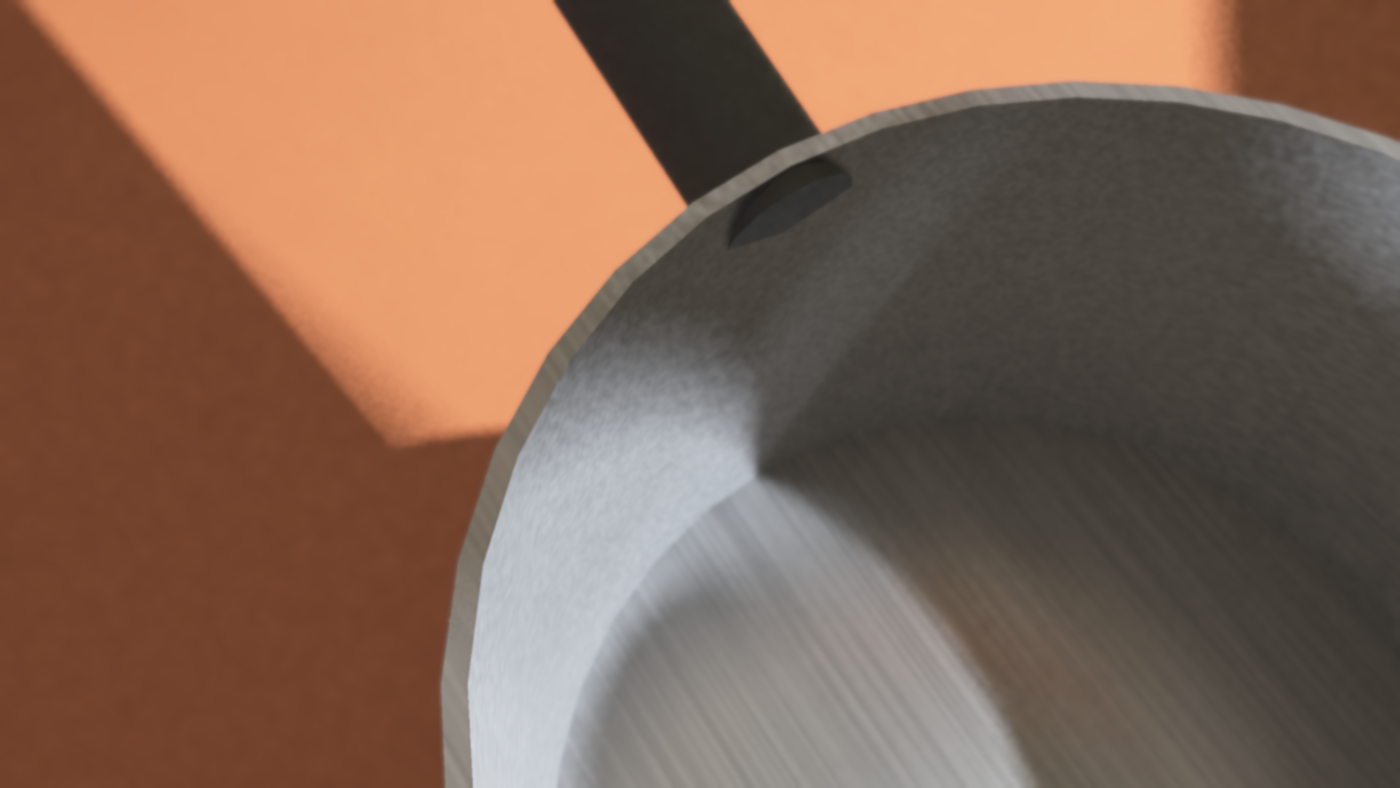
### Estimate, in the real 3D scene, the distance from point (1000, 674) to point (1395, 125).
0.165 metres

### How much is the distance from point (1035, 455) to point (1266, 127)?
0.091 metres

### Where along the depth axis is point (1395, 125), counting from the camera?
0.323 metres

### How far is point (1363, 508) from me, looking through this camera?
0.251 metres

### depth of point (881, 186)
0.210 metres

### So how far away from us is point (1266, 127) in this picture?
0.202 metres

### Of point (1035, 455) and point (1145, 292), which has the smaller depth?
Point (1145, 292)

